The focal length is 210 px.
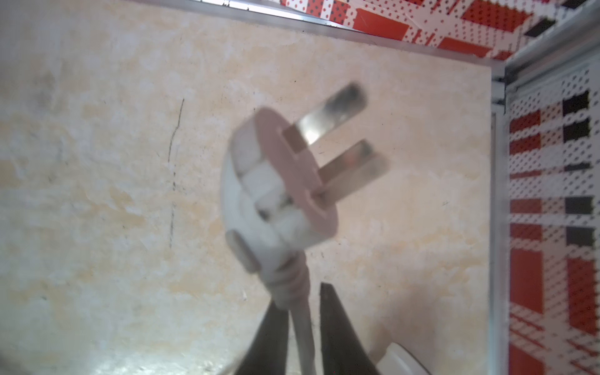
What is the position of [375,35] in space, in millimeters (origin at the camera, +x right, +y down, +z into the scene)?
(98, -186, 281)

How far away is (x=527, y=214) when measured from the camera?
0.904 ft

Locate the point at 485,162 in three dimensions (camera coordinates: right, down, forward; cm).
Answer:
(21.7, -2.4, 24.9)

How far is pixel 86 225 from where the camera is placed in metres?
0.209

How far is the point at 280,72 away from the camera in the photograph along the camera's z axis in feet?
0.796

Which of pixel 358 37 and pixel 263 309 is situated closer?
pixel 263 309

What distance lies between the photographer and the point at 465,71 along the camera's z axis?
0.857ft

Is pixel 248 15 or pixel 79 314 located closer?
pixel 79 314

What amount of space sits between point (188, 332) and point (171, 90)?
235mm

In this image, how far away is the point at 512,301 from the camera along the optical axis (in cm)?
27.8

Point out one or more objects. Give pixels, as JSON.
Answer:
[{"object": "white plug", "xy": [275, 194]}]

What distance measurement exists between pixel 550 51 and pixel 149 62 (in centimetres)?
46.2

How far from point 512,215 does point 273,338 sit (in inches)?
14.81

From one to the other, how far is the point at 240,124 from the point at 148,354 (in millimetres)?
230

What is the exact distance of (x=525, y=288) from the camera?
0.267m

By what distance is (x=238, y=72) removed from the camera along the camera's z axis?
23.9 cm

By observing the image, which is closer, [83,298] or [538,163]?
[83,298]

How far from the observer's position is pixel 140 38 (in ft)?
0.768
